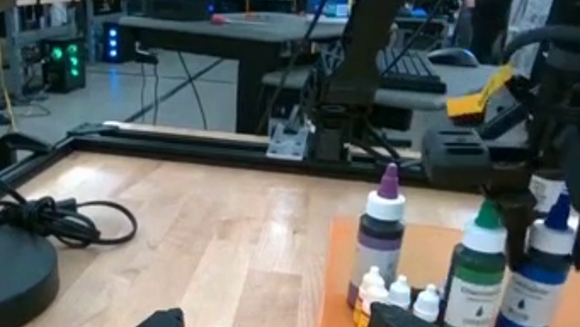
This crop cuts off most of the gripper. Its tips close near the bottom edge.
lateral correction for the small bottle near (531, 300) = right
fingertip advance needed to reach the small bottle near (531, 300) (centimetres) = 26
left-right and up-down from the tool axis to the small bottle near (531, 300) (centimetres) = right by 21, down by 13
